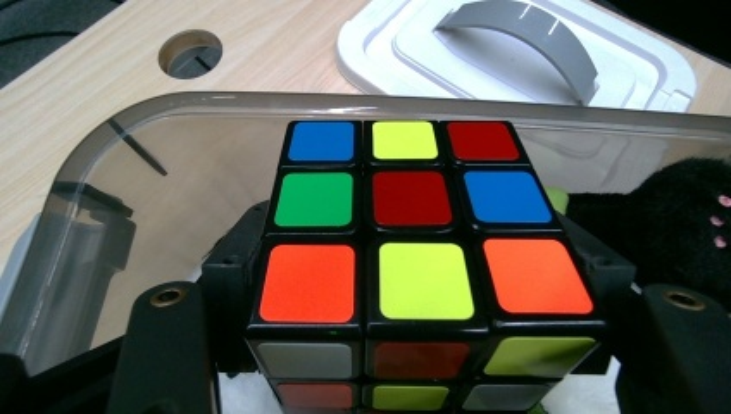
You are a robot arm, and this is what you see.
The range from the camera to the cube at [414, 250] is 0.071 m.
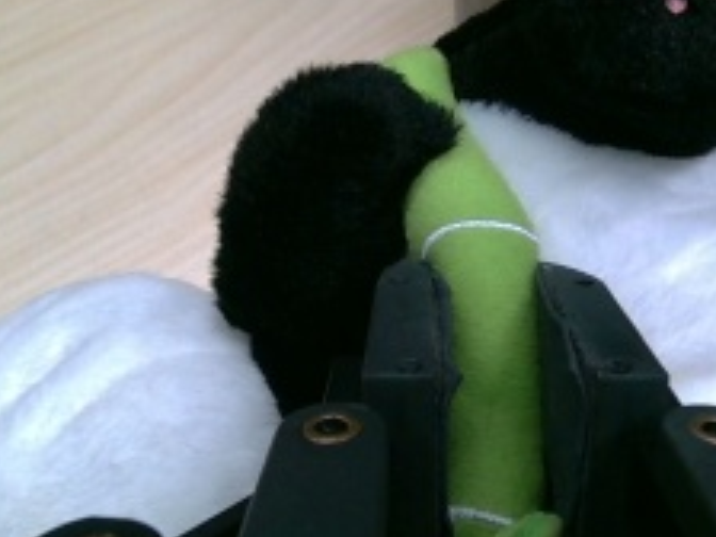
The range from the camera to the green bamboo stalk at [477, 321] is 0.103 m.
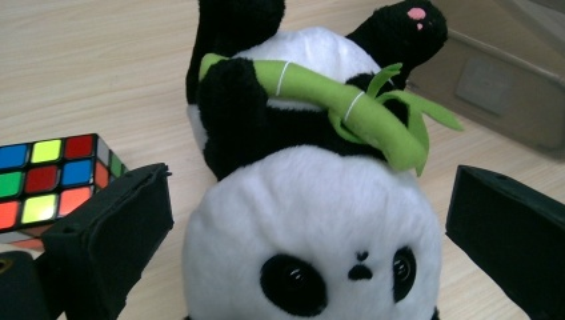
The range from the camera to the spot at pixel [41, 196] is 0.161 m.
